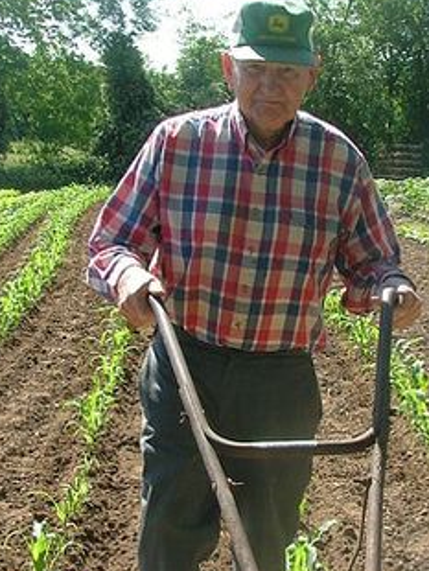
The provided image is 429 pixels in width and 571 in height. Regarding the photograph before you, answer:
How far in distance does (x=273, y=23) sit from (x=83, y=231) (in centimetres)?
1622

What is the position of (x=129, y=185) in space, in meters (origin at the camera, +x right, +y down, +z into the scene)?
(-0.22, -0.26, 3.21)

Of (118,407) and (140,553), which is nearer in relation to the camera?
(140,553)

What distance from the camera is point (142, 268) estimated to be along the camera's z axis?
306cm

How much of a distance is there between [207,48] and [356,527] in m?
43.0

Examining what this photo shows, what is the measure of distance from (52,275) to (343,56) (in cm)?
3395

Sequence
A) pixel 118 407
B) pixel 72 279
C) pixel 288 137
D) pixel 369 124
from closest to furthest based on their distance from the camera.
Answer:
pixel 288 137
pixel 118 407
pixel 72 279
pixel 369 124

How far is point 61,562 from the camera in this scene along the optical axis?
4.71 meters

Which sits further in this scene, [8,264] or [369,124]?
[369,124]

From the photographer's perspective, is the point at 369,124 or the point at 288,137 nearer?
the point at 288,137

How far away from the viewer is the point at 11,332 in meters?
9.74

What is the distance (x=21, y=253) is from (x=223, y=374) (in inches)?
506

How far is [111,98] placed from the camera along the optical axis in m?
36.7

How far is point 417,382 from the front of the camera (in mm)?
6944

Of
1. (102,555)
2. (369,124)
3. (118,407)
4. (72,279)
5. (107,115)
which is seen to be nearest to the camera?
(102,555)

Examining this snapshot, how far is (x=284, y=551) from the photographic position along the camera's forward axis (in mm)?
3292

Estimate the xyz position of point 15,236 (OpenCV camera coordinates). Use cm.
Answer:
(-286, -70, 1772)

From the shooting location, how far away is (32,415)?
23.5 ft

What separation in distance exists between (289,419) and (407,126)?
42.1m

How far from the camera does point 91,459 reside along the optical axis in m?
6.03

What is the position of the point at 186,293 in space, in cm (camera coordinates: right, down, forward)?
(-7, 2, 320)

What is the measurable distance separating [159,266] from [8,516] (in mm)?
2463

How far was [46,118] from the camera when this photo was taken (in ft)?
154
